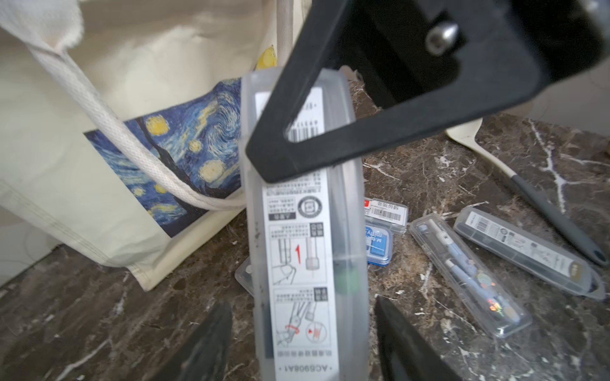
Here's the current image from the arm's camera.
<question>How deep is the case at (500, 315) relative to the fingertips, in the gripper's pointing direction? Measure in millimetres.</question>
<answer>Roughly 79 mm</answer>
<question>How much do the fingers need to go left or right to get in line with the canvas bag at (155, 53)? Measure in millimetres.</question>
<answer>Left: 111 mm</answer>
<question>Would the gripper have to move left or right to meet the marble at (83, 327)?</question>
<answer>Left</answer>
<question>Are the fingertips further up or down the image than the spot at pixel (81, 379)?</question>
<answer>Up</answer>
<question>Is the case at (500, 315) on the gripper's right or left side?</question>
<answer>Right</answer>
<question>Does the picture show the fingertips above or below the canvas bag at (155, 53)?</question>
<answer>Below</answer>
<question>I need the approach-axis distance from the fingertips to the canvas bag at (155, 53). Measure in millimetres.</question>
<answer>Roughly 125 mm</answer>
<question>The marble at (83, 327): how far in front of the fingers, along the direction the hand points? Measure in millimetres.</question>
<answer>Roughly 104 mm</answer>
